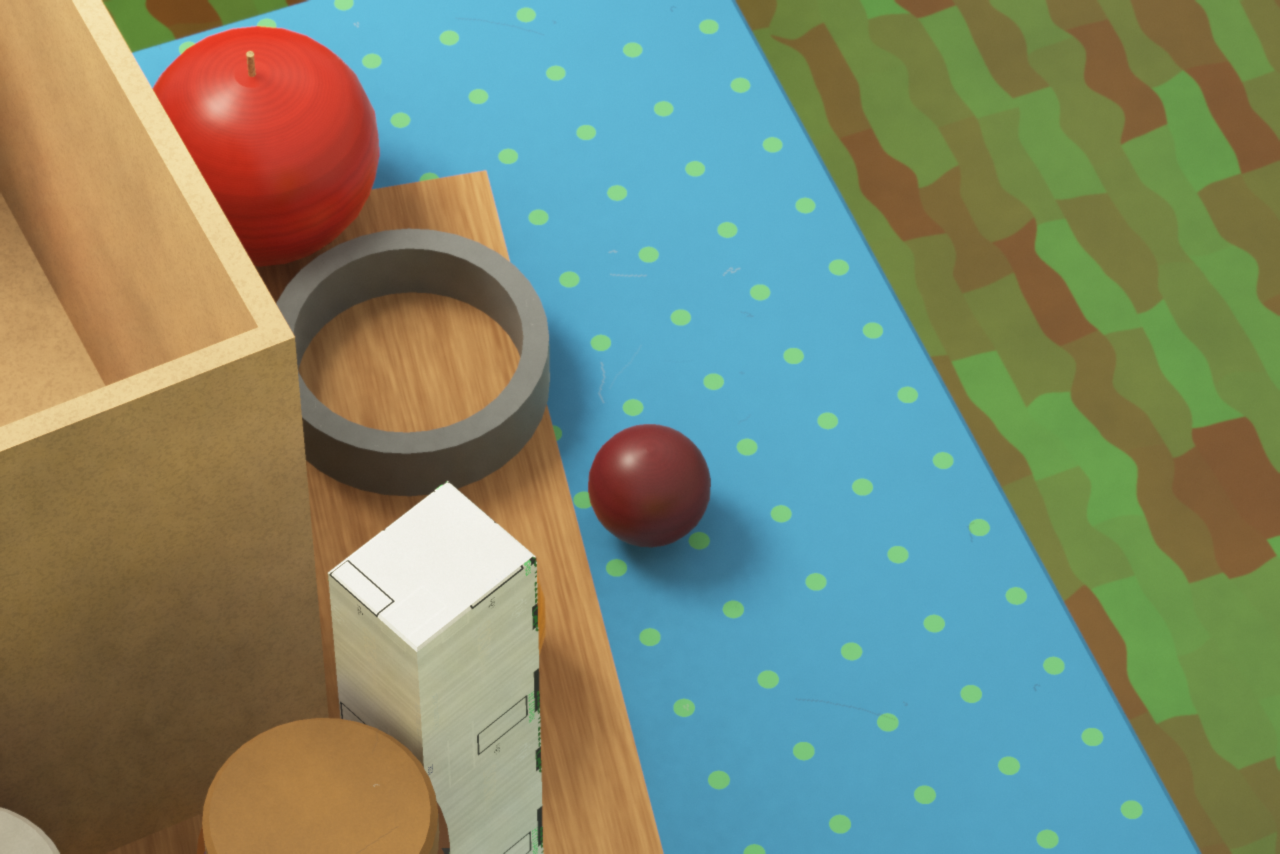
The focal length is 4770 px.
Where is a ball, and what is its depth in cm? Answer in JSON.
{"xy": [649, 485], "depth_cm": 152.2}
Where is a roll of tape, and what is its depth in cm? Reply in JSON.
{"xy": [436, 274], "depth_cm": 160.3}
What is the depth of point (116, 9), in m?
2.554
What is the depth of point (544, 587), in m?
1.542
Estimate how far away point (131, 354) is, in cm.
152.0
